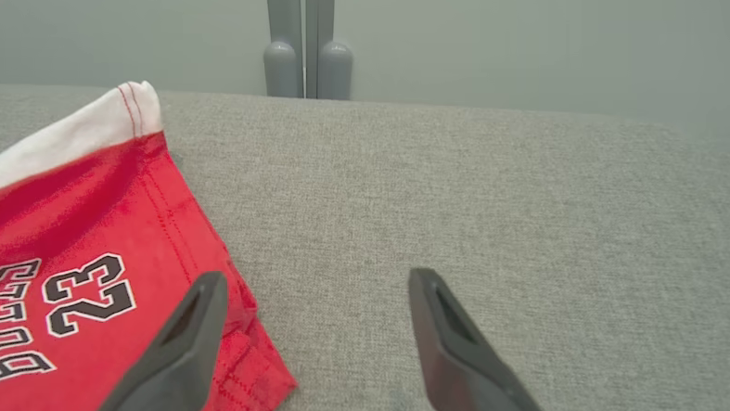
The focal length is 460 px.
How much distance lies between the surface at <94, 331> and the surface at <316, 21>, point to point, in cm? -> About 46.7 cm, straight-line.
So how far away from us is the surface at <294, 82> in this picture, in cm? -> Roughly 58.9 cm.
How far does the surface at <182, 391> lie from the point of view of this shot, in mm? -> The depth is 75 mm.
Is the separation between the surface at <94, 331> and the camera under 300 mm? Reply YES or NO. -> YES
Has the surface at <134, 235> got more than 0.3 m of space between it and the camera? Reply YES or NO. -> NO
